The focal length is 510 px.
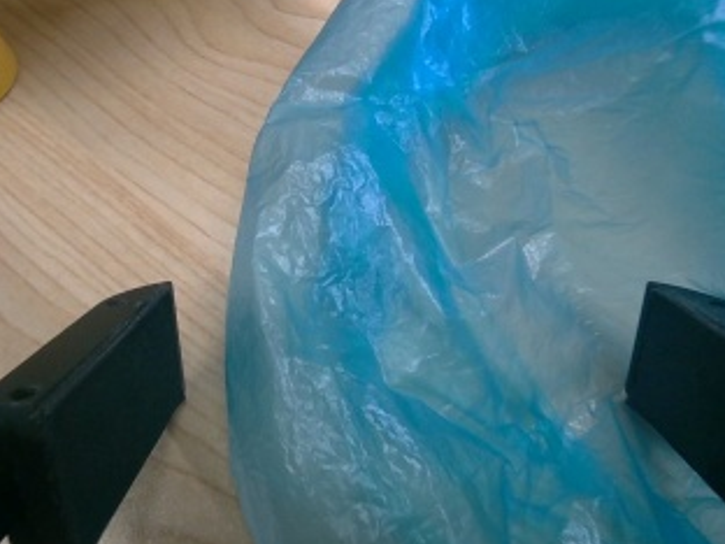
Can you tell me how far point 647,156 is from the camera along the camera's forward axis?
12.8 centimetres

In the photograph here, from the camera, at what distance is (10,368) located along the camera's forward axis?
104 millimetres

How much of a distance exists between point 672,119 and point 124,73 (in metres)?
0.149

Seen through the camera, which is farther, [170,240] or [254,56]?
[254,56]

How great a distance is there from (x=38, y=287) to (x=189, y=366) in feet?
0.131

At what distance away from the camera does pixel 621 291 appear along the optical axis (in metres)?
0.111

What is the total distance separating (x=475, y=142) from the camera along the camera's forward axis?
129 millimetres

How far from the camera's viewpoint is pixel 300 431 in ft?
0.307

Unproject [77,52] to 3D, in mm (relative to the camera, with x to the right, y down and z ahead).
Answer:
(-81, -62, 142)

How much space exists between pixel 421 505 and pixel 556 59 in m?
0.122

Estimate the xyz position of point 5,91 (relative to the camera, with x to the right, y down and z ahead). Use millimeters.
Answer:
(-97, -49, 137)

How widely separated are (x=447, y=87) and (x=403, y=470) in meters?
0.097

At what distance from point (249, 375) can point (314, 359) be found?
1.3cm

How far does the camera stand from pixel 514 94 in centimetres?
13.6

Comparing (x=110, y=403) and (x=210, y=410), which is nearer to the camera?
(x=110, y=403)

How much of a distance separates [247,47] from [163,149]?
0.040 m

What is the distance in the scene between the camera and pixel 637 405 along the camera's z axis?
0.280 ft

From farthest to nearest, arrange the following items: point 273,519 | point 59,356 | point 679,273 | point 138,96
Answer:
point 138,96 → point 679,273 → point 273,519 → point 59,356

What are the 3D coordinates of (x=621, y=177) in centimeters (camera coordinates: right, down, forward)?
(6.5, -2.3, 12.5)

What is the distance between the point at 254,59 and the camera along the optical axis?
0.464ft

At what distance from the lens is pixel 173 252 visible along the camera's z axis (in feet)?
0.379

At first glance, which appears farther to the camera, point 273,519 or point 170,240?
point 170,240

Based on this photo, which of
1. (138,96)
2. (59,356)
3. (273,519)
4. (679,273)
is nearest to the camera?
(59,356)
